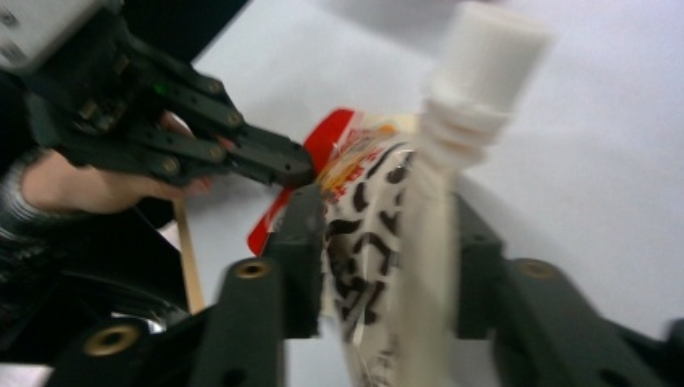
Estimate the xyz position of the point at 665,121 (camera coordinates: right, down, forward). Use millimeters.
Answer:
(101, -22, 108)

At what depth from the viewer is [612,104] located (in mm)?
120

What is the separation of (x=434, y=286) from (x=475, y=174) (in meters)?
0.075

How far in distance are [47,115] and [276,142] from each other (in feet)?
0.345

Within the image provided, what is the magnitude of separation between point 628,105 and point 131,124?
21.0 cm

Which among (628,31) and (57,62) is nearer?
(628,31)

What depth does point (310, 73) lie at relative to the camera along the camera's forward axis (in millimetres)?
244

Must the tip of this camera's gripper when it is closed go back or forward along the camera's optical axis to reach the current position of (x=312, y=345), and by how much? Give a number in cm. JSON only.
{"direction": "forward", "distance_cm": 3.4}

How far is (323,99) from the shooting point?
22.0cm

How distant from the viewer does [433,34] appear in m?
0.187

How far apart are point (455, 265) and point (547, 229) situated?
0.193ft

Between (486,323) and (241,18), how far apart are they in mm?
406

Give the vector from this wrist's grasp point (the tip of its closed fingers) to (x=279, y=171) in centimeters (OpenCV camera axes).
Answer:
(-3.9, -1.7, 6.1)

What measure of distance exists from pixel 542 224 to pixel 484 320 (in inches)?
2.20

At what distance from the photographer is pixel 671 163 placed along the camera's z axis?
10.2 centimetres

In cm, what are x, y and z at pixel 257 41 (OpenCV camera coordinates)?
(-7.9, -14.3, 32.8)

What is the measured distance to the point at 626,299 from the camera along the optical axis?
0.095 meters

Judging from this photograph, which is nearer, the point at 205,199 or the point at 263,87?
the point at 205,199

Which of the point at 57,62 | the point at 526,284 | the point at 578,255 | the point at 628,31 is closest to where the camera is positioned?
the point at 526,284

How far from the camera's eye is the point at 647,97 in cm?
11.4

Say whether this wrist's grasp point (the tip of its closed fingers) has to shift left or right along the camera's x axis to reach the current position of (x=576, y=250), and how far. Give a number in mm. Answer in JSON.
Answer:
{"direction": "right", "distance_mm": 63}

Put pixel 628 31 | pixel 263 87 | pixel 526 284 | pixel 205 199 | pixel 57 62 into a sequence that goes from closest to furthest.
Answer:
pixel 526 284 < pixel 628 31 < pixel 57 62 < pixel 205 199 < pixel 263 87

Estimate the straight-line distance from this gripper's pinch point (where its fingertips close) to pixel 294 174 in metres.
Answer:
0.072

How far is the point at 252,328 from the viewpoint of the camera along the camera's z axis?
2.22 inches

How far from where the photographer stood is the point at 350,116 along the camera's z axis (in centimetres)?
19.4

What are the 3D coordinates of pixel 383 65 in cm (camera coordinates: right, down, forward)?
(2.4, -7.3, 20.1)
